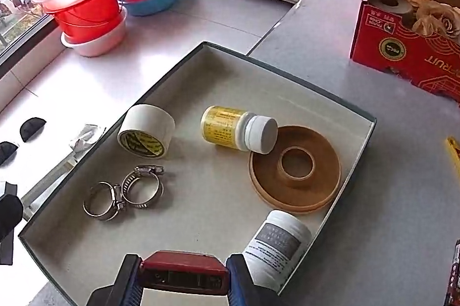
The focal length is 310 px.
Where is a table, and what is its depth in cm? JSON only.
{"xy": [404, 193], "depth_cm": 23.5}
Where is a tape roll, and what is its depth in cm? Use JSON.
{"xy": [145, 131], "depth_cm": 25.5}
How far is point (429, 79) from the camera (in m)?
0.263
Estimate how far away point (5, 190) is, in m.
0.158
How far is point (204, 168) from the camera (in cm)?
27.9
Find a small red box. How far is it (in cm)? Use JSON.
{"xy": [184, 272], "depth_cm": 10.9}
